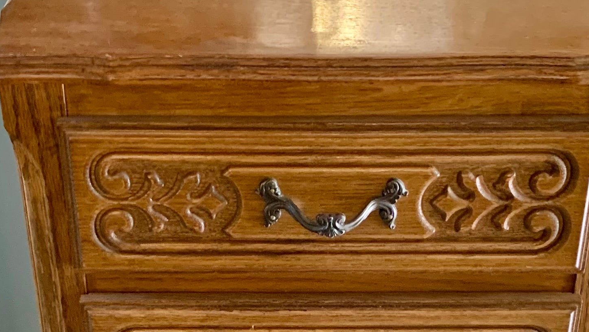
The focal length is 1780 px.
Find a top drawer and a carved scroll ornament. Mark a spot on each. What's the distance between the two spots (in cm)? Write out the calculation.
Top drawer: at (333, 194), depth ≈ 137.8 cm
Carved scroll ornament: at (504, 202), depth ≈ 138.5 cm
Offset in the image plane ≈ 13.3 cm
Depth offset = 138.5 - 137.8 = 0.7 cm
Total distance = √(offset in the image plane² + depth offset²) = √(13.3² + 0.7²) = 13.3 cm
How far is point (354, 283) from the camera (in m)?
1.433
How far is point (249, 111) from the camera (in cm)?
134.7
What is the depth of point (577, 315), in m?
1.445
